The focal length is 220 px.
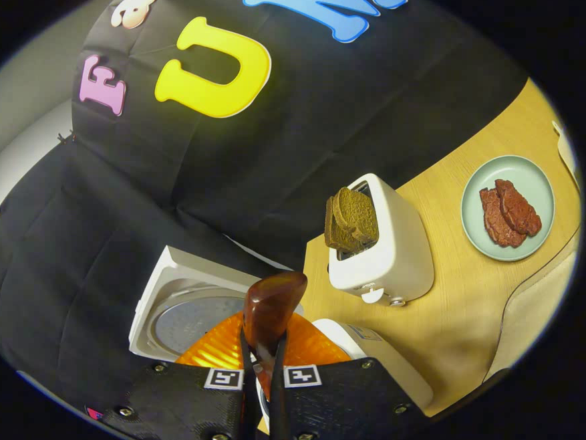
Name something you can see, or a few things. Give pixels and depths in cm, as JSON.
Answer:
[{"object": "wooden spoon", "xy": [268, 308], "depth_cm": 9.0}]

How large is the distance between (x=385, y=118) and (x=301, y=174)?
290 mm

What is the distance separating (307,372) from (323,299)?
53.3cm

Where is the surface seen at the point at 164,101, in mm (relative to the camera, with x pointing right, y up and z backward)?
(-352, 390, -445)

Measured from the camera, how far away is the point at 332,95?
40.9 centimetres

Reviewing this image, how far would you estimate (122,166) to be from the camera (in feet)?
2.150

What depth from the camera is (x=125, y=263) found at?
2.056 feet

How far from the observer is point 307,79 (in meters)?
0.390

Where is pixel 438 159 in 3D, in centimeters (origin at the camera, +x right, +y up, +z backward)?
(39.9, 17.7, -45.9)

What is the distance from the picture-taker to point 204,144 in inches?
21.86

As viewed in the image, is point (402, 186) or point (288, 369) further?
point (402, 186)

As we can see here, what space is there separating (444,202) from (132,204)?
1.032m

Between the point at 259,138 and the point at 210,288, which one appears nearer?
the point at 210,288

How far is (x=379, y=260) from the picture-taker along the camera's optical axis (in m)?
0.270

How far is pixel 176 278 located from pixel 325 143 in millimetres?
471

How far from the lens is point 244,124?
496 mm

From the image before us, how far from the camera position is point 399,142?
46.1cm

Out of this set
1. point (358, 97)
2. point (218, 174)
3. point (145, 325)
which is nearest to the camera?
point (145, 325)
